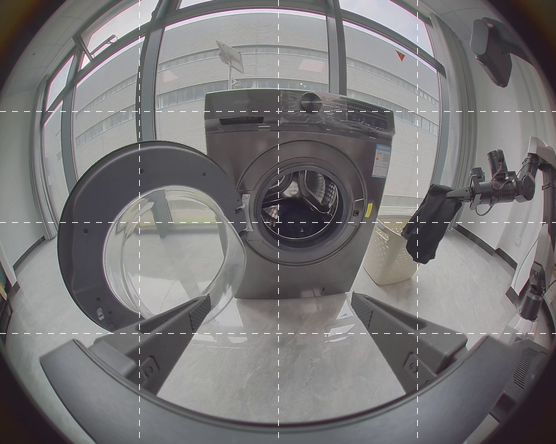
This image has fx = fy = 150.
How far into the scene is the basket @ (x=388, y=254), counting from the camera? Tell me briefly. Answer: I'd say 64.3cm.
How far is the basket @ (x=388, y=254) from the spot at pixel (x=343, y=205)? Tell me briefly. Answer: It's about 43.7cm.
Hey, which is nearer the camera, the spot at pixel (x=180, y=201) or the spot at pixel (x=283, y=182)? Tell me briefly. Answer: The spot at pixel (x=180, y=201), by the look of it.
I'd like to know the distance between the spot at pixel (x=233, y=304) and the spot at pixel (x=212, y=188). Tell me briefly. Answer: Looks like 58.5cm.
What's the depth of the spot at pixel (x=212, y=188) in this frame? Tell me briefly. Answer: It's about 31.7cm away.
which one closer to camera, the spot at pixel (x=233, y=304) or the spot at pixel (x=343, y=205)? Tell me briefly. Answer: It's the spot at pixel (x=343, y=205).
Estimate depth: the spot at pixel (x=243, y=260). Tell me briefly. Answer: Roughly 32.9cm.
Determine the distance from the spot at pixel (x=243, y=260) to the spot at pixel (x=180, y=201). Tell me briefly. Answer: Looks like 18.5cm.
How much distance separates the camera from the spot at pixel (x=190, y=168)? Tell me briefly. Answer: Approximately 26.1cm.
